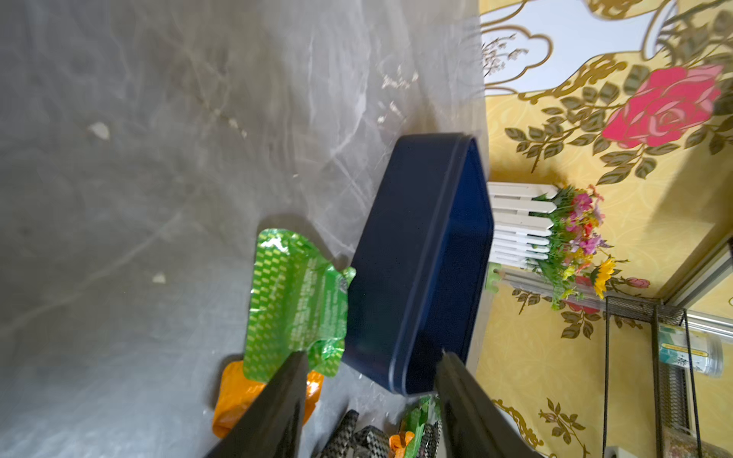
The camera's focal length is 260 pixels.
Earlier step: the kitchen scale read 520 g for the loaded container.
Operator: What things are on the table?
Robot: Blue bin, green packet, orange packet, white planter with flowers
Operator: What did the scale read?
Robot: The scale read 520 g.
Operator: What is the lateral distance, with direction, from the gripper tips to the green packet seen at 296,305? [inches] Number only. Count right as positive.
Robot: -1.4
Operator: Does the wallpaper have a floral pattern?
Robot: Yes, the wallpaper has a floral pattern.
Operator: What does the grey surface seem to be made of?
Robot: Marble or marble-look stone
